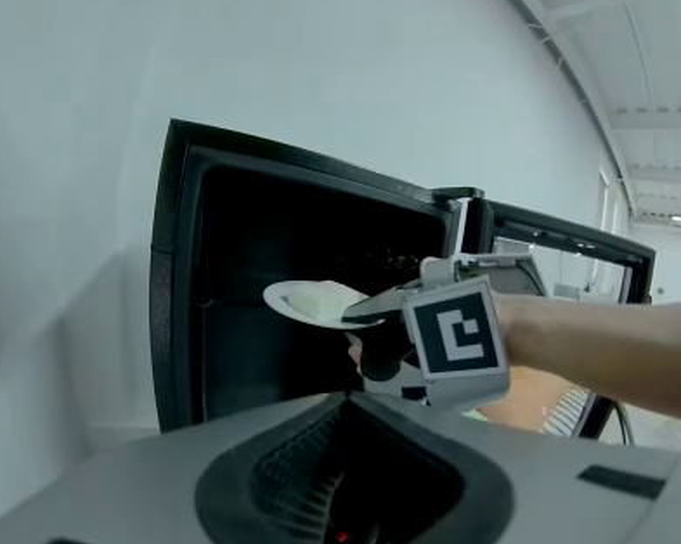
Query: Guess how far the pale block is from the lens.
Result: Approximately 324 millimetres.
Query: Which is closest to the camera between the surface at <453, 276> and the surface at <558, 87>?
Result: The surface at <453, 276>.
